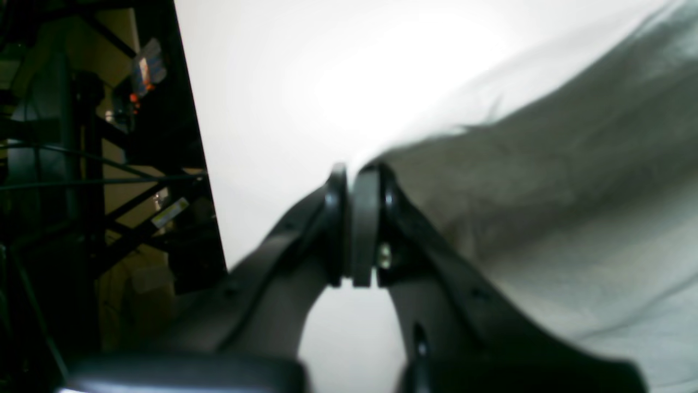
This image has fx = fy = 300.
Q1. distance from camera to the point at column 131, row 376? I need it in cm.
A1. The point at column 131, row 376 sits about 3.9 cm away.

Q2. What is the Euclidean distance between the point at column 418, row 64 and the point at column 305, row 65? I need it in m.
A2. 0.123 m

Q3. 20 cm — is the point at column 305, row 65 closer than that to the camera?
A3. No

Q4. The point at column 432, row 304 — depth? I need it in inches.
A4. Somewhere near 2.8 in.

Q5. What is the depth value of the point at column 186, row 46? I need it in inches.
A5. About 16.2 in.

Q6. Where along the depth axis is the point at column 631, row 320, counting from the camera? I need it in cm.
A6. Looks like 18.1 cm.

